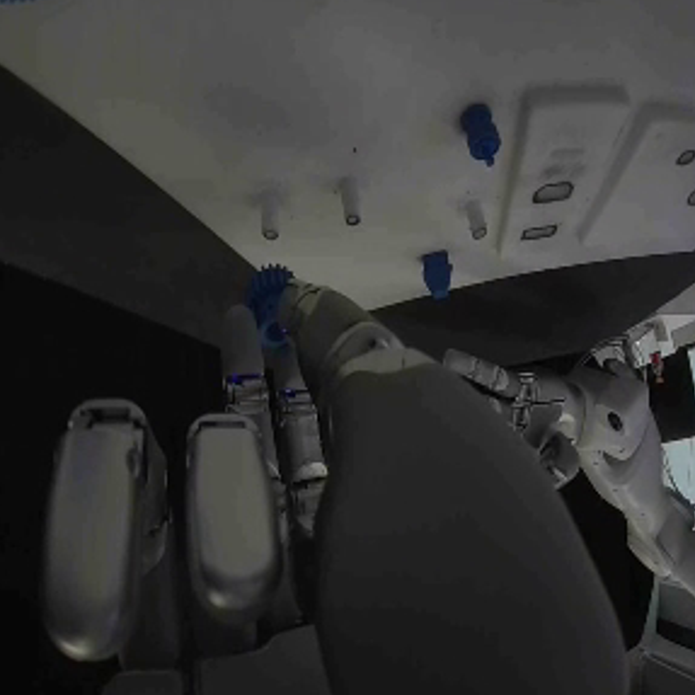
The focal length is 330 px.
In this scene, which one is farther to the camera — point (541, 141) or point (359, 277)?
point (359, 277)

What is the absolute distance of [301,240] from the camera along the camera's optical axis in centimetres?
20.1

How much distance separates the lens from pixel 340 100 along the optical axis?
120mm

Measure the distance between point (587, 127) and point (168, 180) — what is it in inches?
7.55

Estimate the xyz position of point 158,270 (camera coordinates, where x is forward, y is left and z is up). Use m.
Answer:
(0.197, 0.124, 0.045)

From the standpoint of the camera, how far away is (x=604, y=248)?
0.220 metres

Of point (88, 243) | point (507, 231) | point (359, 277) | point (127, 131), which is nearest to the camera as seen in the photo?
point (127, 131)

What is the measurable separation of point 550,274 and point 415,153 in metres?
0.203

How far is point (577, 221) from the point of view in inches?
7.55

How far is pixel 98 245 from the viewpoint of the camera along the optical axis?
15.9 centimetres

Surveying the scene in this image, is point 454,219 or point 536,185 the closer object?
point 536,185

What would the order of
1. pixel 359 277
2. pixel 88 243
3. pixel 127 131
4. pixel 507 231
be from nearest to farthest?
pixel 127 131 < pixel 88 243 < pixel 507 231 < pixel 359 277

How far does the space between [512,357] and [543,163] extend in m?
0.462

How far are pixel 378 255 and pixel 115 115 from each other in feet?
0.556

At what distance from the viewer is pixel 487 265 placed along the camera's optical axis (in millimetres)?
251

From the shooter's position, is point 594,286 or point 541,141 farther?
point 594,286

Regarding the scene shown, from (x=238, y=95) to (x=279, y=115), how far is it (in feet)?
0.059

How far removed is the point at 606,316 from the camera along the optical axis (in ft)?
1.265

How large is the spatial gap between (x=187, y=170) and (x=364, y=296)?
0.172 meters

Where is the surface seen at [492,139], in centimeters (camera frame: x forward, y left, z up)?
(12.4, -6.0, 7.3)

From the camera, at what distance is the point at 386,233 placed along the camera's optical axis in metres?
0.205

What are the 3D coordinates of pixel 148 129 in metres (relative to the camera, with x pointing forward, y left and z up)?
(0.110, 0.078, 0.073)

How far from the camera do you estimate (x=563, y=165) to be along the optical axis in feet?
0.466
